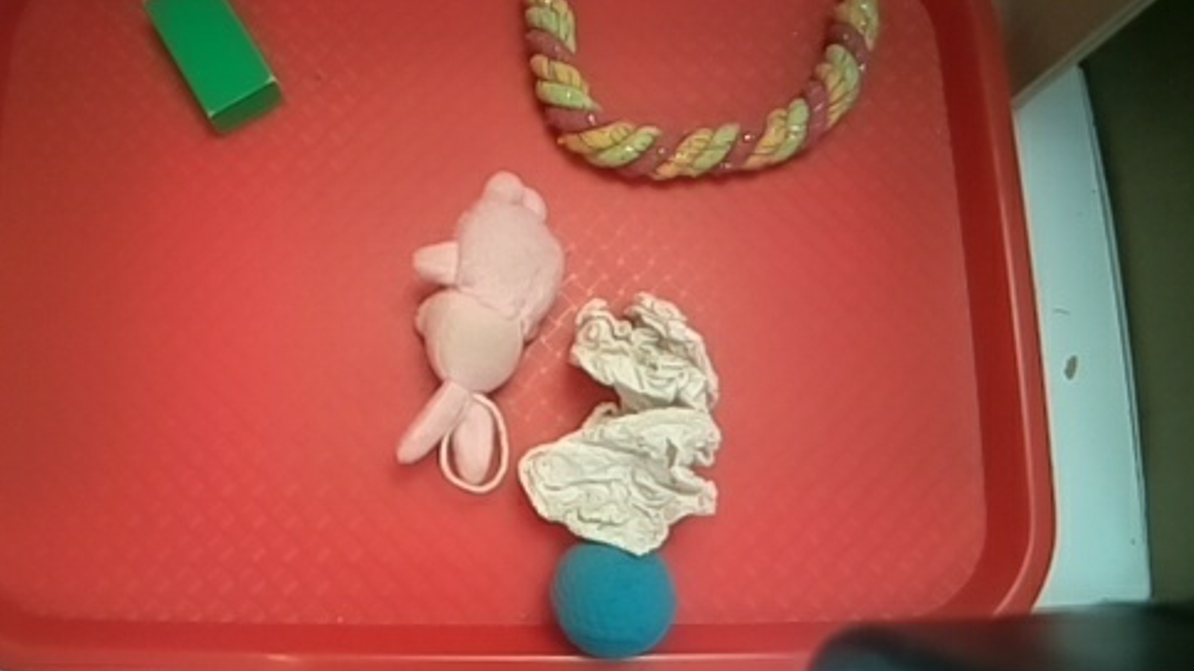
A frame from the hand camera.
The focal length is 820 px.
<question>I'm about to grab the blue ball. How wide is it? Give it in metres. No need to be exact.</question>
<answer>Roughly 0.04 m.</answer>
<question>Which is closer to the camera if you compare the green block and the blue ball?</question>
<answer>The blue ball.</answer>
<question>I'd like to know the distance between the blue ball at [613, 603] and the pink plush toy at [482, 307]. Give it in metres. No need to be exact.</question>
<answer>Roughly 0.10 m.</answer>
